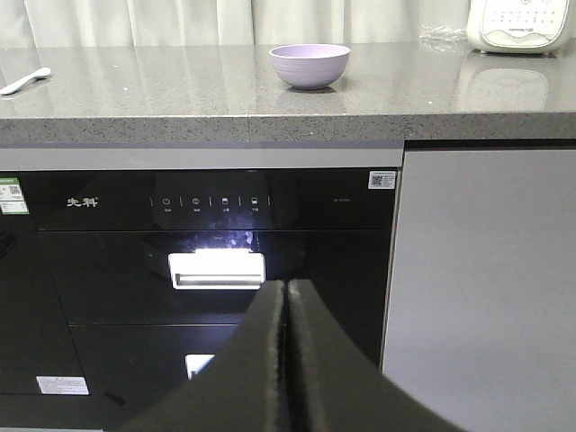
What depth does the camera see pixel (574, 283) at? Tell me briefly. Pixel (574, 283) appears at a camera distance of 76.0 cm.
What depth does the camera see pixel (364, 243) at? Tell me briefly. Pixel (364, 243) appears at a camera distance of 75.0 cm.
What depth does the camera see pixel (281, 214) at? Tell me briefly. Pixel (281, 214) appears at a camera distance of 73.1 cm.
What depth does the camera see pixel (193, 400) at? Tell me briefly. Pixel (193, 400) appears at a camera distance of 6.5 cm.
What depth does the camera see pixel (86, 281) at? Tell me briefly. Pixel (86, 281) appears at a camera distance of 81.0 cm.
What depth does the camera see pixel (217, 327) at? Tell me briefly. Pixel (217, 327) appears at a camera distance of 85.2 cm.
